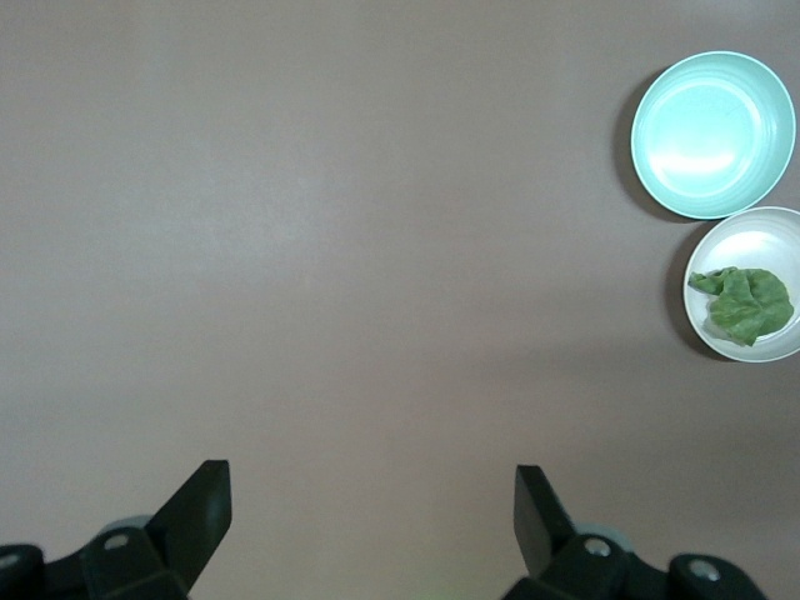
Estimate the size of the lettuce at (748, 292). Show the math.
True size ≈ 9.7 cm
Edge pixels: (710, 317), (775, 276)
Size in the image = √((775 - 710)² + (317 - 276)²) = 77 px
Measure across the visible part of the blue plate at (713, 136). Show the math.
True size ≈ 19.9 cm
Edge pixels: (713, 53), (713, 218)
Size in the image = 218 - 53 = 165 px
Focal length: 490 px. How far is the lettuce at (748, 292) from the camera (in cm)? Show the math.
Depth = focal length · true size / size in the image = 490 · 9.7 / 77 = 61.7 cm
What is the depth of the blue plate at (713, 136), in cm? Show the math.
Depth = focal length · true size / size in the image = 490 · 19.9 / 165 = 59.1 cm
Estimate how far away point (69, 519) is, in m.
0.687
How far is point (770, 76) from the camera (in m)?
0.584
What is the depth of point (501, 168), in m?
0.620
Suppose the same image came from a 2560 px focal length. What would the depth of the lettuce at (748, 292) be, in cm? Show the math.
Depth = focal length · true size / size in the image = 2560 · 9.7 / 77 = 322.5 cm
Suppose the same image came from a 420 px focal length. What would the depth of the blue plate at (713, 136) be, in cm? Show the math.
Depth = focal length · true size / size in the image = 420 · 19.9 / 165 = 50.7 cm
